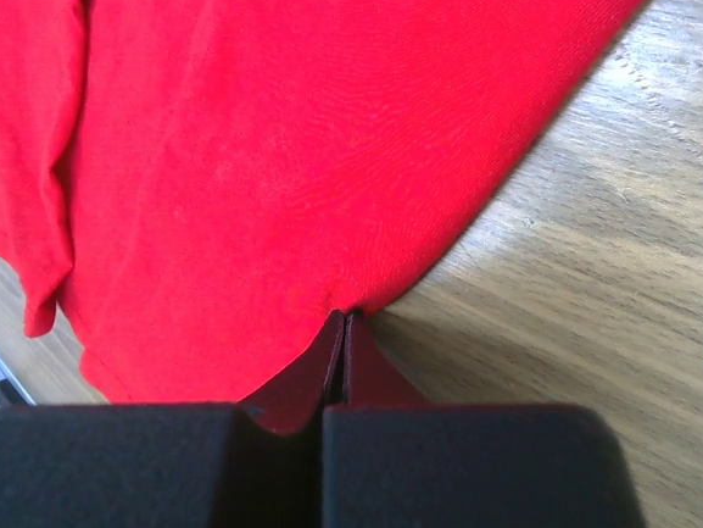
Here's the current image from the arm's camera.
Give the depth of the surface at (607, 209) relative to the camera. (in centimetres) 9.8 centimetres
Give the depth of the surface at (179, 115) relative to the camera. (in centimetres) 17.6 centimetres
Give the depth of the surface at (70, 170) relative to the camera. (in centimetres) 25.1 centimetres
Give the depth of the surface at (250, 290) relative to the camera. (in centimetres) 17.5 centimetres
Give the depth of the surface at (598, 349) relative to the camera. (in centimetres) 10.6 centimetres
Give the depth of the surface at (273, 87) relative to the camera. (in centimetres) 14.5 centimetres
